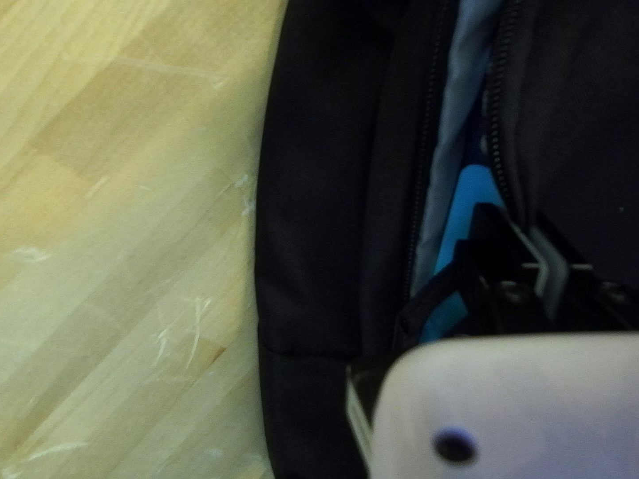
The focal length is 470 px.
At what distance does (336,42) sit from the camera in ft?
0.591

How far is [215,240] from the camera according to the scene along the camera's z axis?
8.39 inches

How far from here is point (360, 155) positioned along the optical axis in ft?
0.621

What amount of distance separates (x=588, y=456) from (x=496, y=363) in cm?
2.3

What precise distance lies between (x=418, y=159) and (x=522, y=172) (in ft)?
0.111

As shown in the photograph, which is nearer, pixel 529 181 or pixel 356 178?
pixel 529 181

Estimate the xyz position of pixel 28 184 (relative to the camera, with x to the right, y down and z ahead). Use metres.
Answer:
(-0.099, -0.019, 0.158)

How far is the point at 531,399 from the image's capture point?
0.076m

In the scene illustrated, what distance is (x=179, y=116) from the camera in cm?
17.6

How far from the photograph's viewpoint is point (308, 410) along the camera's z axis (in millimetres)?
235

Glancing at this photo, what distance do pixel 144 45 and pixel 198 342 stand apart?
0.465 ft

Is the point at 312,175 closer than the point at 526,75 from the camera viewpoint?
No

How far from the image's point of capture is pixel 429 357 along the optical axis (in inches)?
3.48

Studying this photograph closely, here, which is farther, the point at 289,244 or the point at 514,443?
the point at 289,244

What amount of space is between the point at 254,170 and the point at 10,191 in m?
0.092

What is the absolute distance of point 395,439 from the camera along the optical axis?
0.247 feet

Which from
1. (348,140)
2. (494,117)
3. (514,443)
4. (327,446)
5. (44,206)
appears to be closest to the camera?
(514,443)

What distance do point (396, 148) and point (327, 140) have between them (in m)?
0.038

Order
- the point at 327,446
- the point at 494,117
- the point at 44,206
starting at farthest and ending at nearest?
the point at 327,446 > the point at 44,206 > the point at 494,117

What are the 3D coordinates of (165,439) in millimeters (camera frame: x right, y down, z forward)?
(-84, 109, 257)

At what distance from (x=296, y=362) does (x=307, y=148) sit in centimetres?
10.4

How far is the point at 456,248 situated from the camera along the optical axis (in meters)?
0.162

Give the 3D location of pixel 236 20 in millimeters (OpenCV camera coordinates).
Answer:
(-31, -82, 172)
